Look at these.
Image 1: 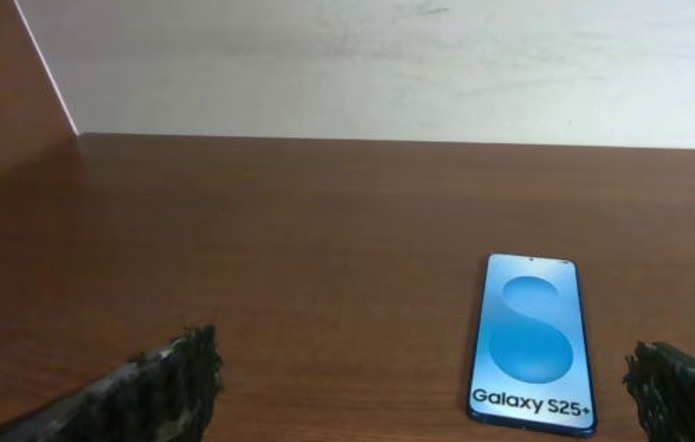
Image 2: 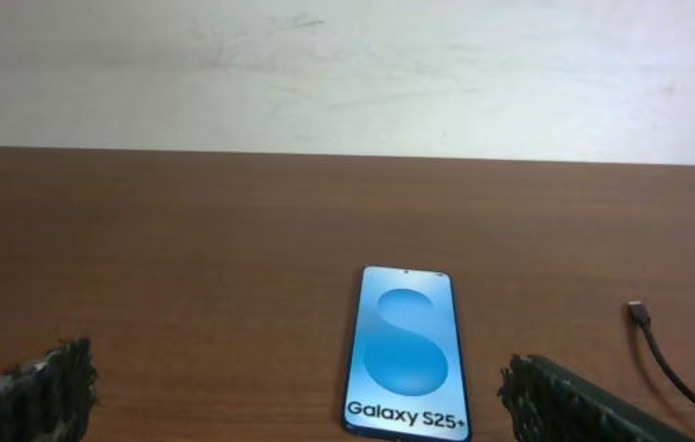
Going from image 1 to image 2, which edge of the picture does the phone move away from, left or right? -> Right.
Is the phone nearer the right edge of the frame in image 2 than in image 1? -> No.
